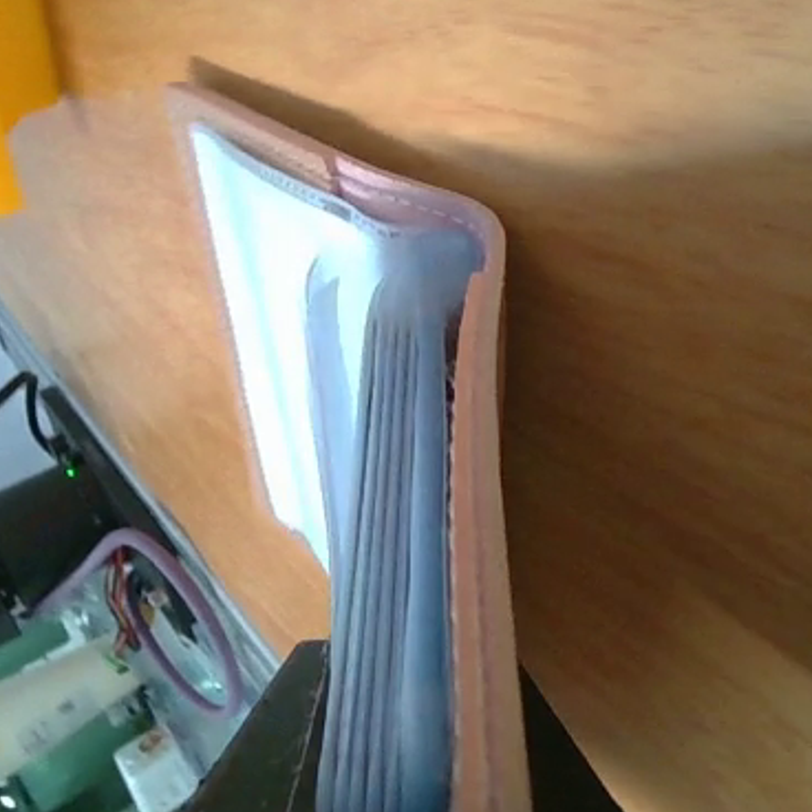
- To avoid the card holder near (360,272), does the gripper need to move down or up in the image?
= down
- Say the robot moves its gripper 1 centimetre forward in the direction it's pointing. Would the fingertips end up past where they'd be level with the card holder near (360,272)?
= No
